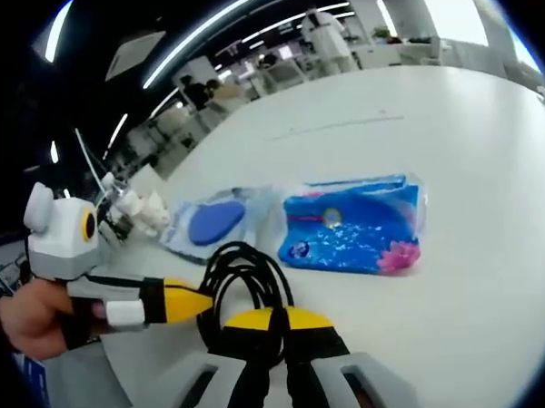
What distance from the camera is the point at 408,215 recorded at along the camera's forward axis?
12.9cm

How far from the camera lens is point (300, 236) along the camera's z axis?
18.3 cm

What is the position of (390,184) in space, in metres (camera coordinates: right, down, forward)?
(0.114, -0.021, 0.162)

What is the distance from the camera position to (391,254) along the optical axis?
0.420ft

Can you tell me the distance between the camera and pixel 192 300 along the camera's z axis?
13.2 centimetres

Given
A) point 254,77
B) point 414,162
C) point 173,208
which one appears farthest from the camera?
point 254,77

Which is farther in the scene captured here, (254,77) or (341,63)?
(254,77)

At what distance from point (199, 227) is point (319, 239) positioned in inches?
7.30

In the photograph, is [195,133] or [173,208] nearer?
[173,208]

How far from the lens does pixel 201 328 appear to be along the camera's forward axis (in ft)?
0.492

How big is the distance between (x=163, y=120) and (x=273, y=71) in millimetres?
2748

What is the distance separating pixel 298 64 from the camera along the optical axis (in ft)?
6.741

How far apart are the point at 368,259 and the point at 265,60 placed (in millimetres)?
2693

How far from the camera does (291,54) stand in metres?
2.430

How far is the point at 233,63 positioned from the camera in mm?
2678

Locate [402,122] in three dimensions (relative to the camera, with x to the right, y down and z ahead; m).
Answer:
(0.218, -0.141, 0.249)

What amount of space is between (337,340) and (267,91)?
3674 mm

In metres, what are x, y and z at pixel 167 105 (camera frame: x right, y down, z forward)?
(-2.255, -2.172, 3.316)

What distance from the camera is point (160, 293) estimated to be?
119mm

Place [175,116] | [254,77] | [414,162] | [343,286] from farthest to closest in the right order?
[175,116]
[254,77]
[414,162]
[343,286]

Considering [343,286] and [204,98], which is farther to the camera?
[204,98]

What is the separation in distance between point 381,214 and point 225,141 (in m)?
0.542

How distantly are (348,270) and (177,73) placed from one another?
4428 millimetres
